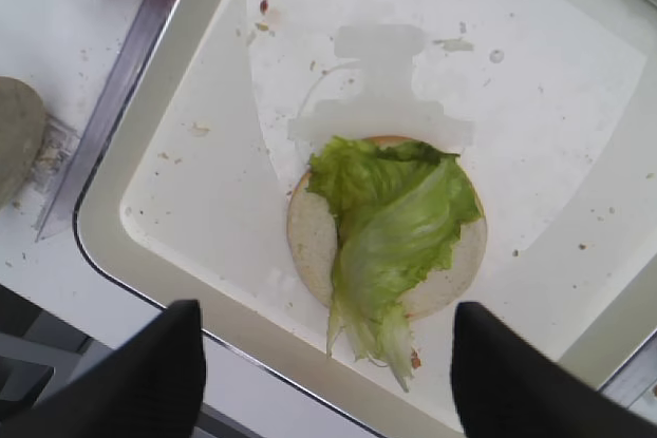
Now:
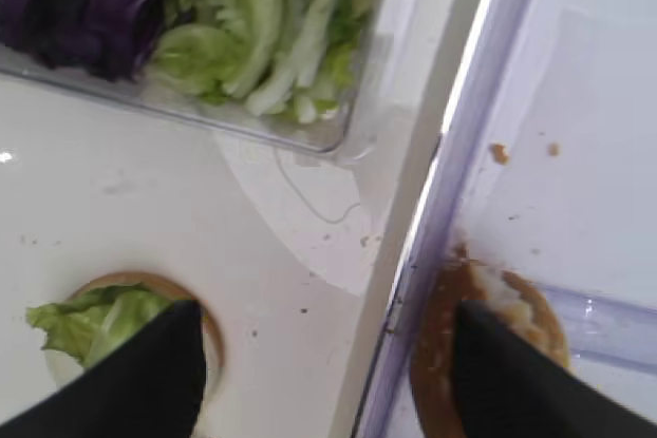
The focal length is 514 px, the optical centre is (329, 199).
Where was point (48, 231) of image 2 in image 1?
[346, 66]
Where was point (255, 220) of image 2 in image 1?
[582, 131]
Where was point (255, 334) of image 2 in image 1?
[512, 254]
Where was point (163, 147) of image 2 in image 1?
[527, 14]
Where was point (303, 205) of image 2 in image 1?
[644, 133]
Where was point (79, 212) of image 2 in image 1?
[393, 56]
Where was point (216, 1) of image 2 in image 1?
out of view
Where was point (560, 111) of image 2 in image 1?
out of view
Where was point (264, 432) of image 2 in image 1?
hidden
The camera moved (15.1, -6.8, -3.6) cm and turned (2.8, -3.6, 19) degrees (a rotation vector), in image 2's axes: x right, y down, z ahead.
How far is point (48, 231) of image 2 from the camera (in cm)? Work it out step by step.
Same point in image 1: (346, 66)
Lens distortion: small
With the camera's turn undone = (346, 66) rotated by (-2.8, 3.6, -19) degrees = (338, 88)
Parallax in x = 338 - 48 = 290 px
Pixels from centre = 338 - 329 = 9 px
Depth = (focal length * move right - pixels from centre * move ahead) / parallax = (514 * 15.1 - 9 * (-3.6)) / 290 = (7761.4 - (-32.4)) / 290 = 7793.8 / 290 = 26.9 cm
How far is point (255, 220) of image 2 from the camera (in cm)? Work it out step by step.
Same point in image 1: (582, 131)
Lens distortion: small
With the camera's turn undone = (582, 131) rotated by (-2.8, 3.6, -19) degrees = (587, 69)
Parallax in x = 587 - 255 = 332 px
Pixels from centre = 587 - 329 = 258 px
Depth = (focal length * move right - pixels from centre * move ahead) / parallax = (514 * 15.1 - 258 * (-3.6)) / 332 = (7761.4 - (-928.8)) / 332 = 8690.2 / 332 = 26.2 cm
